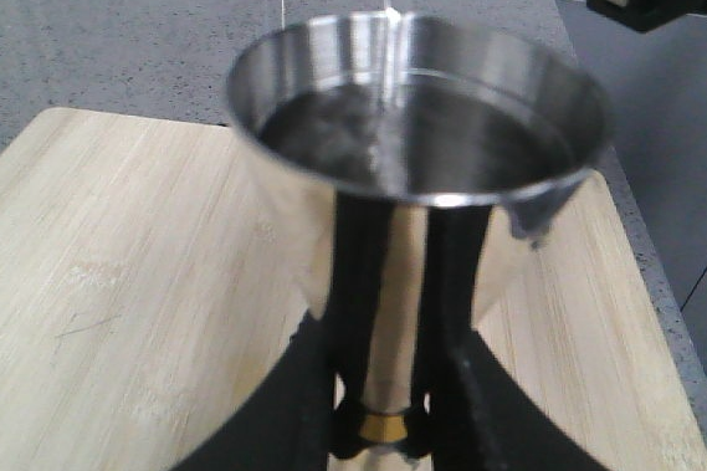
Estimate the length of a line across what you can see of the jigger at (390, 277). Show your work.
Real size: about 7.6 cm
Edge pixels: (390, 25), (390, 448)
Size in the image = 448 - 25 = 423 px
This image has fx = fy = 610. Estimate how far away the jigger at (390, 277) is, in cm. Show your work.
Depth = focal length * real size / size in the image = 610 * 7.6 / 423 = 11.0 cm
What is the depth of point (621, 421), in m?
0.199
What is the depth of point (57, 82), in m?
0.350
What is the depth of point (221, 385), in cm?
19.3
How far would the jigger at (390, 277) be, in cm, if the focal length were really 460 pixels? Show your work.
Depth = focal length * real size / size in the image = 460 * 7.6 / 423 = 8.3 cm
